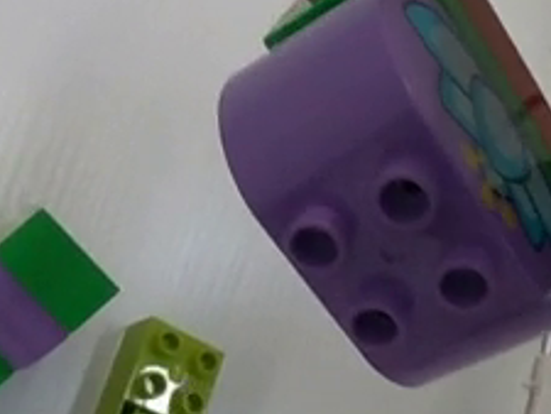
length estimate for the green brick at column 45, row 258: 1.2 inches
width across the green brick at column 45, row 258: 0.7 inches
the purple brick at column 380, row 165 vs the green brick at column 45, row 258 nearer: the purple brick
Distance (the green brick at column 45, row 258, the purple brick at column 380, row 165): 6.4 inches
